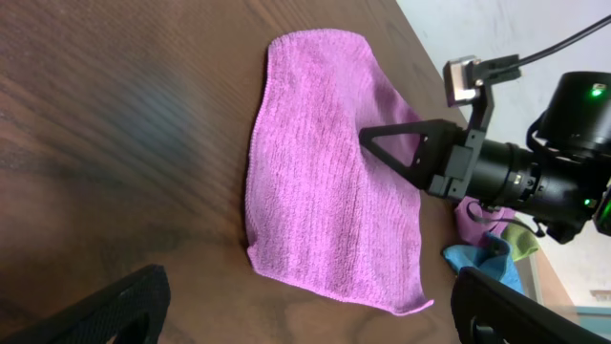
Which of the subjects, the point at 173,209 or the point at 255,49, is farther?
the point at 255,49

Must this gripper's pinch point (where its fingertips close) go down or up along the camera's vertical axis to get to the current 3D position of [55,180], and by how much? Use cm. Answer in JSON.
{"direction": "up", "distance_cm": 3.0}

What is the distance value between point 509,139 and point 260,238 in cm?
89.2

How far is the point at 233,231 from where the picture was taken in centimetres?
20.7

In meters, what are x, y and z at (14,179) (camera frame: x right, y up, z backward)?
(-0.125, -0.003, -0.131)

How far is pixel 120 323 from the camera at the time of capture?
0.073 meters

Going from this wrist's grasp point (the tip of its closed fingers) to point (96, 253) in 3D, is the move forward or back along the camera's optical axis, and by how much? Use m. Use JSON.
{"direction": "forward", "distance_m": 0.052}

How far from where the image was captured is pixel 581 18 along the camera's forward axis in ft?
1.930

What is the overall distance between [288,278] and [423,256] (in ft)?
0.861

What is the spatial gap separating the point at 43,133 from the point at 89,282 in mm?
72

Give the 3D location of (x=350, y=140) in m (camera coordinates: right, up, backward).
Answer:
(0.042, 0.031, -0.309)

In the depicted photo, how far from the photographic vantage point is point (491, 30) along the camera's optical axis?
623mm

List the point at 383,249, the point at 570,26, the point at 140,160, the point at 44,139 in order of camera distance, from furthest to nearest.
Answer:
the point at 570,26 → the point at 383,249 → the point at 140,160 → the point at 44,139

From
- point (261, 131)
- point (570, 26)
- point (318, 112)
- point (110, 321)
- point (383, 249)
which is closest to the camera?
point (110, 321)

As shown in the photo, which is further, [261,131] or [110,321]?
[261,131]

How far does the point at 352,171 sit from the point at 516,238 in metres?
0.522

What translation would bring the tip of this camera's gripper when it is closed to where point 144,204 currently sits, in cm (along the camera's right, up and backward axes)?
(-8.8, 1.6, -7.3)

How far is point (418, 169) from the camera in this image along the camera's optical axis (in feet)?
0.925

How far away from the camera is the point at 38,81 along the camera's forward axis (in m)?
0.144

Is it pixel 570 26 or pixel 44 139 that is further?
pixel 570 26

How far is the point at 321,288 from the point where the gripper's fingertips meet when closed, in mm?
168

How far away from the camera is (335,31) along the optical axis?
342mm

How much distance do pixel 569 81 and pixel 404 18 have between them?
401 millimetres

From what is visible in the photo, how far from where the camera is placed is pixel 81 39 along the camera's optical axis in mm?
161

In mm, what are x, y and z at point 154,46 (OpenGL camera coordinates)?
(-95, 78, -191)

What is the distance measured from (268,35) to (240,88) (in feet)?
0.233

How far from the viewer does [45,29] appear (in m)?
0.150
